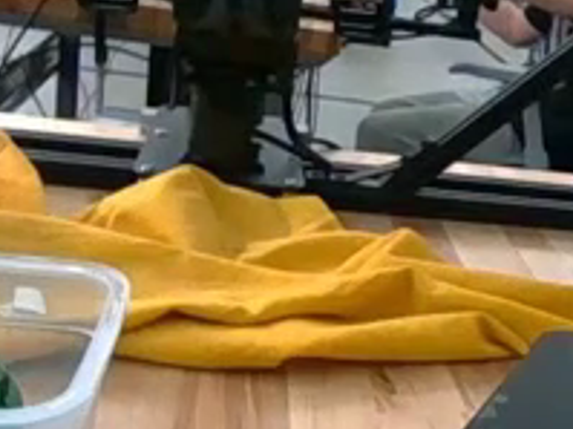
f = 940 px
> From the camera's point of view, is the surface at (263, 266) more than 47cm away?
Yes.
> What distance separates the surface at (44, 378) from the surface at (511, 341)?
25.3cm.
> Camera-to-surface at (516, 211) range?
78.5cm.
